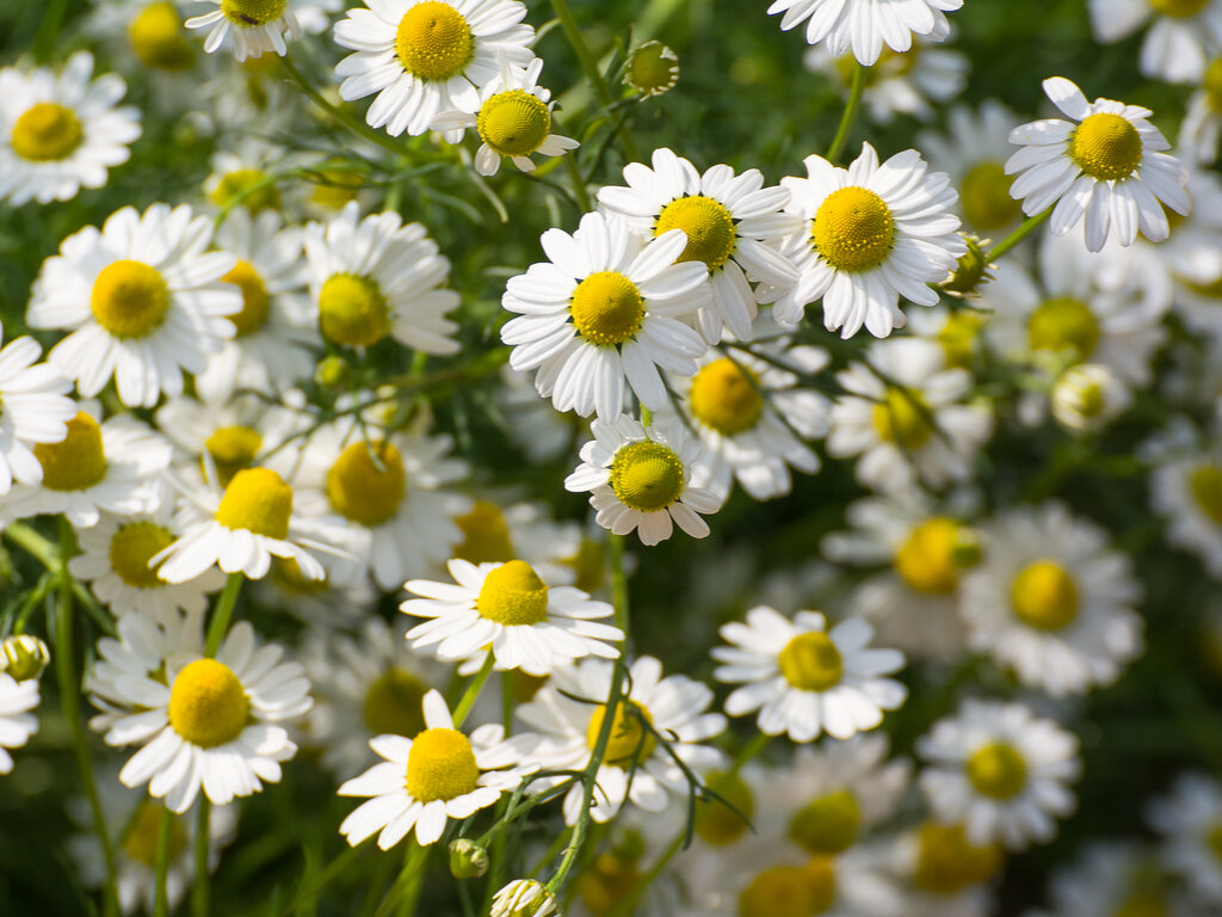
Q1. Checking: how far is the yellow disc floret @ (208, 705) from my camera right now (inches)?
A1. 6.9

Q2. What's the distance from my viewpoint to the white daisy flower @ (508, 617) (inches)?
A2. 6.6

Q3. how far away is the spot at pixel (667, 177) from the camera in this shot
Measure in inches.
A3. 6.5

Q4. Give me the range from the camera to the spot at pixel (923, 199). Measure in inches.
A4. 6.5

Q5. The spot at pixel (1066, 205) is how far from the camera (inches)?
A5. 6.6

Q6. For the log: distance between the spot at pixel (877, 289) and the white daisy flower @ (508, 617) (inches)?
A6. 1.9

